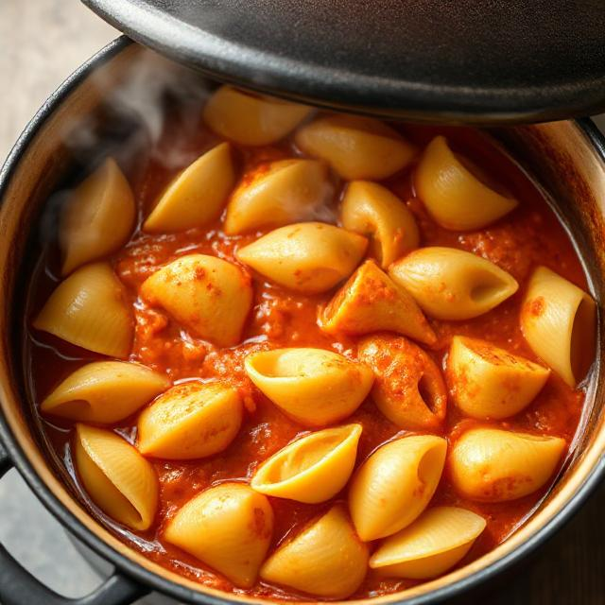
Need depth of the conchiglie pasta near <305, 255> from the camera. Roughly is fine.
That's 54 centimetres.
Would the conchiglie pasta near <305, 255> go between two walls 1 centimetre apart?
No
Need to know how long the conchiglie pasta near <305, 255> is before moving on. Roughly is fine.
Maybe 5 centimetres.
